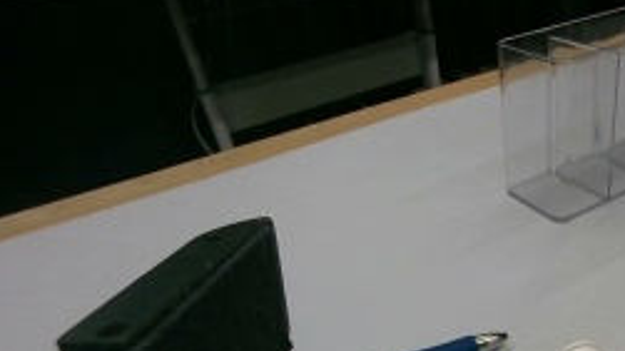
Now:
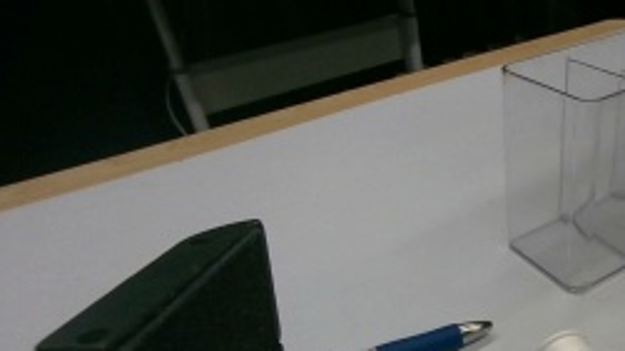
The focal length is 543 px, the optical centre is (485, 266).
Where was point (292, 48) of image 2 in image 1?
[313, 67]
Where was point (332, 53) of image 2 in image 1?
[352, 71]
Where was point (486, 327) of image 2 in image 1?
[502, 339]
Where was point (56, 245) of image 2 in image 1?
[89, 261]
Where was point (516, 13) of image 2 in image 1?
[533, 27]
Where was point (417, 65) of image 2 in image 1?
[435, 81]
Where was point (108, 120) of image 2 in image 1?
[137, 140]
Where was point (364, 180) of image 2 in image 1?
[383, 195]
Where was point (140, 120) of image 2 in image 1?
[168, 140]
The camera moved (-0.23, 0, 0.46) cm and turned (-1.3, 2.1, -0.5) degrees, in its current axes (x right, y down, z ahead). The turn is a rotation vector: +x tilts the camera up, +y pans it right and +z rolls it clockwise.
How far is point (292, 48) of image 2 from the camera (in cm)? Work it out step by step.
In image 1: (313, 67)
Lens distortion: small
Corrected for the turn = (313, 67) rotated by (1.3, -2.1, 0.5) degrees = (291, 49)
Shift in x = 291 − 292 = -1 px, too small to triangulate
Depth by eye ≈ 168.2 cm
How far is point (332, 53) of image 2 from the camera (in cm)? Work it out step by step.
In image 1: (352, 71)
Lens distortion: small
Corrected for the turn = (352, 71) rotated by (1.3, -2.1, 0.5) degrees = (331, 54)
Shift in x = 331 − 332 = -1 px, too small to triangulate
Depth by eye ≈ 175.6 cm
